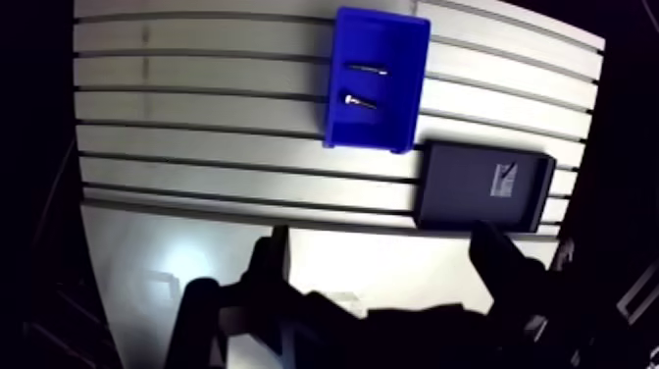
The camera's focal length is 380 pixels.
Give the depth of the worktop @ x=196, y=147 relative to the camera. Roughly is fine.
49 centimeters
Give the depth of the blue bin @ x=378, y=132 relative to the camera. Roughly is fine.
47 centimeters
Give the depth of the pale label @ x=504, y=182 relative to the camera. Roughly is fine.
51 centimeters
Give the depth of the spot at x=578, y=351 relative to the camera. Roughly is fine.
9 centimeters
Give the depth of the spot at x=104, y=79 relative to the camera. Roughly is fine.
45 centimeters
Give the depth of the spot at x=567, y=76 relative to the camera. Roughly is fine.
46 centimeters
